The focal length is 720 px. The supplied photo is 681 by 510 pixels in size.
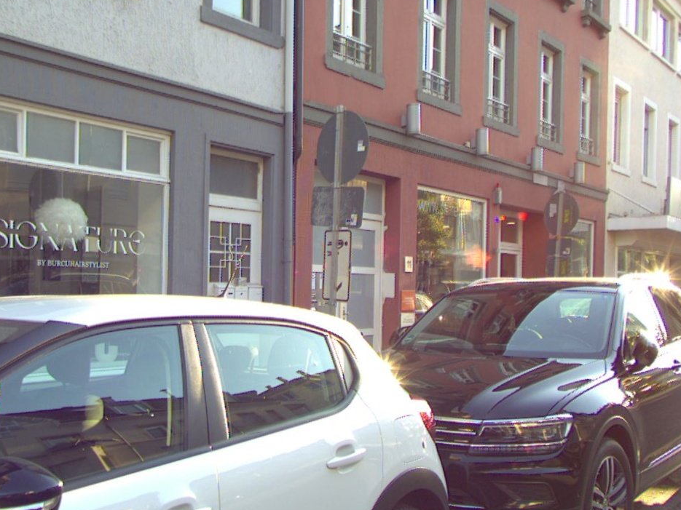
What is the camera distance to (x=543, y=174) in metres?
15.6

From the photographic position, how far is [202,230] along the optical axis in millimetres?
8017

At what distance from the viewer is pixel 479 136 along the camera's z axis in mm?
13298

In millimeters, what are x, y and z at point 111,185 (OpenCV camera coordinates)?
(-2883, -864, 8848)

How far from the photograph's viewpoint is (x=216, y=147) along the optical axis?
8463 millimetres

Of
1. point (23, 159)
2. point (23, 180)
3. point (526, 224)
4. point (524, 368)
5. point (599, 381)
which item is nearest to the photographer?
point (599, 381)

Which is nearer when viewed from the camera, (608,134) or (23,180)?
(23,180)

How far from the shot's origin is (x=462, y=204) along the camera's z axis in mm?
14220

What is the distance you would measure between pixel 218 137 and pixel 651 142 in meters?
17.4

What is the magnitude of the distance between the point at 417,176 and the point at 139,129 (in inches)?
215

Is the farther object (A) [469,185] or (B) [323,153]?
(A) [469,185]

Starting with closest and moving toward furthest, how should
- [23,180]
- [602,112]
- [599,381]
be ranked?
[599,381], [23,180], [602,112]

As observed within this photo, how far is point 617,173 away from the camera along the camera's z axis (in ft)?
63.7

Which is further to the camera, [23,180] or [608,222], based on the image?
[608,222]

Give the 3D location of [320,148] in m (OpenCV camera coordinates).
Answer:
(-0.19, -0.88, 6.38)

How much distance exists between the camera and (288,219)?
910 cm

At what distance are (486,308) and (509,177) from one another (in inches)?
329

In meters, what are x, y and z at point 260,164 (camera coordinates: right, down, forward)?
(-1.02, -1.09, 9.04)

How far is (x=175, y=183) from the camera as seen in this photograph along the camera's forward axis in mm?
7713

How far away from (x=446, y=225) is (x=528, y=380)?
54.8 feet

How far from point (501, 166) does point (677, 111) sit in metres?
12.1

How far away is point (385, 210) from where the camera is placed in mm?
11637

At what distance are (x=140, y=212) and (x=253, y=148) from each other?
1592 mm
